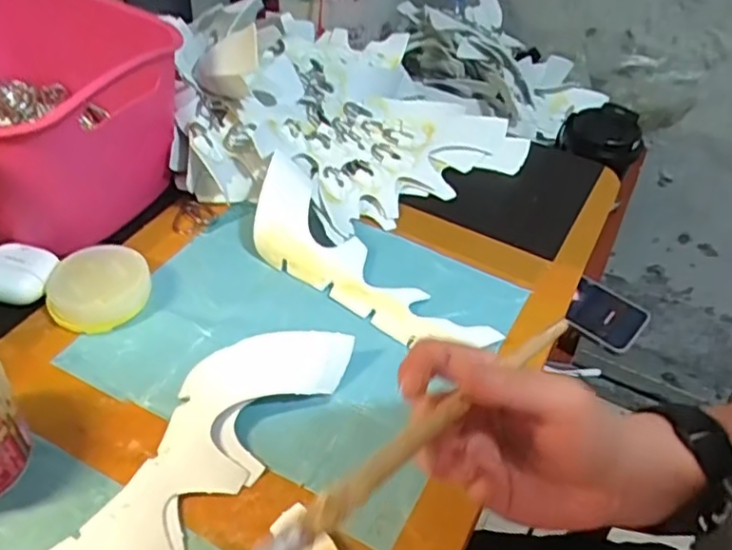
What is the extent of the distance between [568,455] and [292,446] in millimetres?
167

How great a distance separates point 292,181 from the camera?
525 mm

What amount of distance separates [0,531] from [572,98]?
868mm

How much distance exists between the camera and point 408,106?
662mm

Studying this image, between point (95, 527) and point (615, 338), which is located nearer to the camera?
point (95, 527)

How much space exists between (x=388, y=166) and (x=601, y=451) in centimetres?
35.9

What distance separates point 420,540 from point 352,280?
0.651 feet

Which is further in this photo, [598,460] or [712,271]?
[712,271]

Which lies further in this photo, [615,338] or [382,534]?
[615,338]

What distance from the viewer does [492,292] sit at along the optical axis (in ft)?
1.69

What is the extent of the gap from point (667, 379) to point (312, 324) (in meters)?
1.05

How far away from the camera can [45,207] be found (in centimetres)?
45.6

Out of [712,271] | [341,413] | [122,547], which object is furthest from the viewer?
[712,271]

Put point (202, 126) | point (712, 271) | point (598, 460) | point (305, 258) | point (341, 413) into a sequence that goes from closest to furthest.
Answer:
1. point (598, 460)
2. point (341, 413)
3. point (305, 258)
4. point (202, 126)
5. point (712, 271)

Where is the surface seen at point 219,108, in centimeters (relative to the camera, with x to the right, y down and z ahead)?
(-12.1, -13.7, 54.7)

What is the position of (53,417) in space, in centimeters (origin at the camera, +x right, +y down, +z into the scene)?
(-18.7, 8.5, 39.8)

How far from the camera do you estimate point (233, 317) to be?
46.6 cm

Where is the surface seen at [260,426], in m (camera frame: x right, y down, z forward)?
(-0.063, 0.091, 0.398)

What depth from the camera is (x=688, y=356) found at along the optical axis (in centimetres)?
132.5

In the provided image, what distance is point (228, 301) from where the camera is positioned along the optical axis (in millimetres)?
476

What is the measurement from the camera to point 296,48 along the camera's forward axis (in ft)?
2.13

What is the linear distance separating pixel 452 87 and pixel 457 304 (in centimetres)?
44.9

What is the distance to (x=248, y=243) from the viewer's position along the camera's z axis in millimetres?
518
